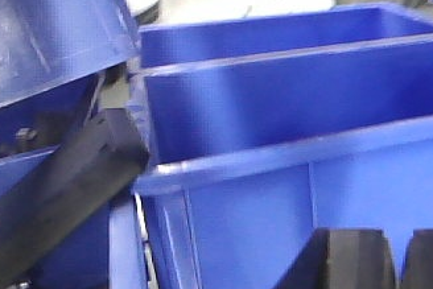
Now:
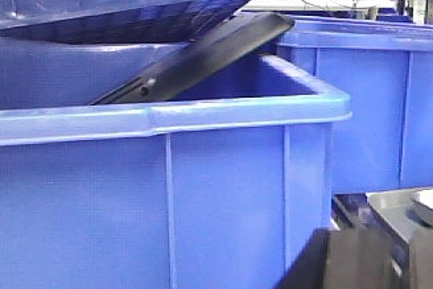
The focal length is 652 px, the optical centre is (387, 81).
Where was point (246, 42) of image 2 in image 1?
[86, 201]
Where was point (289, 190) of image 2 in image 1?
out of view
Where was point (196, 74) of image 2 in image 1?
[27, 257]
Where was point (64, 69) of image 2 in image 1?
out of view
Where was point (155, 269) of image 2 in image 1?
out of view
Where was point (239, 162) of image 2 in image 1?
out of view
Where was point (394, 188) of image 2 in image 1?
out of view
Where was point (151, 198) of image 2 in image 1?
out of view
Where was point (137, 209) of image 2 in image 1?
out of view
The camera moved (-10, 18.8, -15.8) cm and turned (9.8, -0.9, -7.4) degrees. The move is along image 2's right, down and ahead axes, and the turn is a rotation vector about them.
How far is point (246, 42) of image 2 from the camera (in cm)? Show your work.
Match in image 1: (86, 201)
Lens distortion: small
Corrected for the turn = (86, 201) rotated by (-9.8, 0.9, 7.4) degrees = (65, 278)
Disparity in y = 278 - 42 = 236 px
Pixels from centre = 278 - 81 = 197 px
Depth = (focal length · move down - pixels from centre · move ahead) / disparity = (652 · 18.8 - 197 · (-15.8)) / 236 = (12257.6 - (-3112.6)) / 236 = 15370.2 / 236 = 65.1 cm
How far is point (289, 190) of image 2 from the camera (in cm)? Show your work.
Match in image 1: out of view, so can't triangulate
Depth ≈ 43.6 cm
